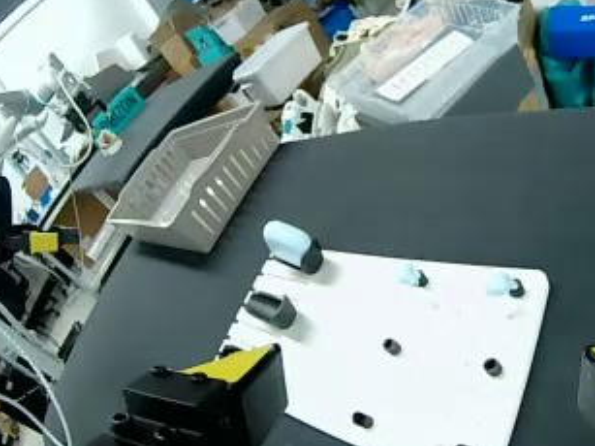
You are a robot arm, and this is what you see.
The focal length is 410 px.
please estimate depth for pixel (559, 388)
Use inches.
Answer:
about 7.9 in
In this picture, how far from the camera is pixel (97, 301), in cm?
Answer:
about 76.8 cm
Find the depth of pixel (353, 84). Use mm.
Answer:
about 943 mm
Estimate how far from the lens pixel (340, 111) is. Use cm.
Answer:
about 103.4 cm
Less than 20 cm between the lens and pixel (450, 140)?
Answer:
no
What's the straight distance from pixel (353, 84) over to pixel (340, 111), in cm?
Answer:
about 10.3 cm
